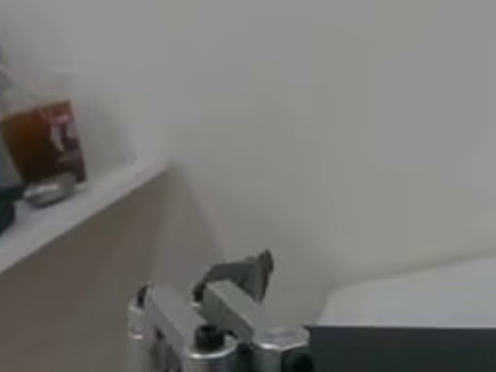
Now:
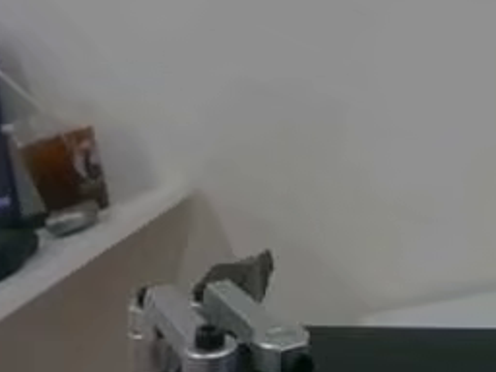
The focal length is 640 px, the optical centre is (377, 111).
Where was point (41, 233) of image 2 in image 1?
[18, 204]
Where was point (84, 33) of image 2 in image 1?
[61, 8]
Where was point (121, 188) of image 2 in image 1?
[97, 161]
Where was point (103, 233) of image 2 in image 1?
[80, 204]
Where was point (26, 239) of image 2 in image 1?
[3, 209]
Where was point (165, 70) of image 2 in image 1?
[142, 45]
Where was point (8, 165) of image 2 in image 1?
out of view
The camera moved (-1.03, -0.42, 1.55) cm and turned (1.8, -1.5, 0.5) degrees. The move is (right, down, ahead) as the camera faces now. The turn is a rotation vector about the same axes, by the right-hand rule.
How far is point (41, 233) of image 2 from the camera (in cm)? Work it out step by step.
Match in image 1: (18, 204)
Lens distortion: small
With the camera's turn undone = (18, 204) rotated by (-1.8, 1.5, -0.5) degrees = (39, 226)
Disparity in y = 226 - 233 = -7 px, too small to triangulate
Depth ≈ 65.6 cm
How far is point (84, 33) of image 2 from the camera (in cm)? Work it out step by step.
Match in image 1: (61, 8)
Lens distortion: small
With the camera's turn undone = (61, 8) rotated by (-1.8, 1.5, -0.5) degrees = (82, 32)
Disparity in x = 82 - 84 = -2 px, too small to triangulate
Depth ≈ 78.0 cm
